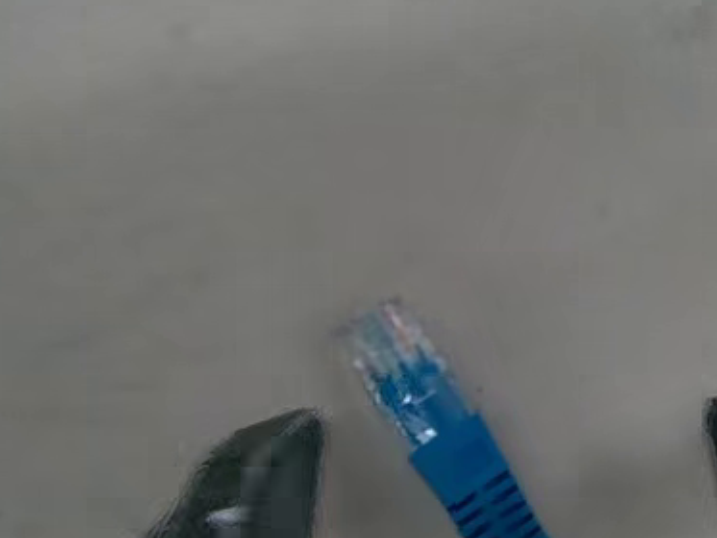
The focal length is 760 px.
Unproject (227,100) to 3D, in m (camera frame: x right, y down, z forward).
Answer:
(-0.018, -0.023, 0.111)

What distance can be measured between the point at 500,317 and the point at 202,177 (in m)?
0.046

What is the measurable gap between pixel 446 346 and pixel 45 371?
0.053 meters

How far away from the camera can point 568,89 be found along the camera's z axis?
0.116 metres

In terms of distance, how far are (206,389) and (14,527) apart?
0.029 metres

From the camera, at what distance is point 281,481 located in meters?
0.088

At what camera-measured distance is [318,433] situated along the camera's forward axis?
0.340ft

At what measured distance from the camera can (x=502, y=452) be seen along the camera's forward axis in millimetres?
105

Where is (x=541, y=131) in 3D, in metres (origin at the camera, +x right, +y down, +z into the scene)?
(0.028, -0.021, 0.115)

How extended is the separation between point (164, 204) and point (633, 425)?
0.073 meters

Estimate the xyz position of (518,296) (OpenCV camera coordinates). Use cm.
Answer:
(2.3, 0.4, 11.0)

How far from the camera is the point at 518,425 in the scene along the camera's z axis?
10.6cm

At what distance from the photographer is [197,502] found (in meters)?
0.077

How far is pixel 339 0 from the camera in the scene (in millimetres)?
115

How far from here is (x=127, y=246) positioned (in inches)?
4.18

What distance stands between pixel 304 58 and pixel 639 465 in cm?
7.6

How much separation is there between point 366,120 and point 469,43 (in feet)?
0.067

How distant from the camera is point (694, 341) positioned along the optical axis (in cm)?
11.0
